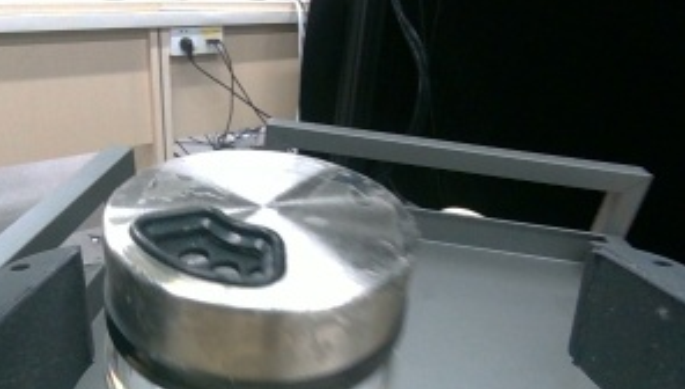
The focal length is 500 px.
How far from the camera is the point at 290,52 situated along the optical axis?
5.226 ft

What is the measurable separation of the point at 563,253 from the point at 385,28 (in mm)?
1026

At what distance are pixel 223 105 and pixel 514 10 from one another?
2.820 ft

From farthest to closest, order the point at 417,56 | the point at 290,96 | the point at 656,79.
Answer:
the point at 290,96
the point at 417,56
the point at 656,79

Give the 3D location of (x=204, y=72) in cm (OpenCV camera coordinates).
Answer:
(-40.2, -35.3, 144.7)

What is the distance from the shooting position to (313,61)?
1.304 metres

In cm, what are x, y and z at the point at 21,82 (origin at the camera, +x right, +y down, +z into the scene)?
(-79.0, -27.9, 117.4)

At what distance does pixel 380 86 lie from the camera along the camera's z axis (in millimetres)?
1306

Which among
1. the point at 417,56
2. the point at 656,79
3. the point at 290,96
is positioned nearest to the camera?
the point at 656,79

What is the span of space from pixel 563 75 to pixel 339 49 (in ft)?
1.785

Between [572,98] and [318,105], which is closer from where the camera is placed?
[572,98]

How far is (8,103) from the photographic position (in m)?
1.170

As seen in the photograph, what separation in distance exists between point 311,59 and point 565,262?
1.080 m

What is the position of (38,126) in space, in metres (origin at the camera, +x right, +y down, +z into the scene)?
(-0.785, -0.178, 1.229)

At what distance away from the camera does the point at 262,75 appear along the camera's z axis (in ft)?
5.142

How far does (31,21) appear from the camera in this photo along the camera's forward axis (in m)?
1.121

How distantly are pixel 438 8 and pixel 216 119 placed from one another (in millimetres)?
725

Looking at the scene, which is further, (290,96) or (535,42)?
(290,96)

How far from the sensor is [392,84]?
127.9 centimetres

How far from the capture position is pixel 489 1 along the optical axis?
3.499 ft

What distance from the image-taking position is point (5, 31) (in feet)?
3.590

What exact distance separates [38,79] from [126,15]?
0.274 m
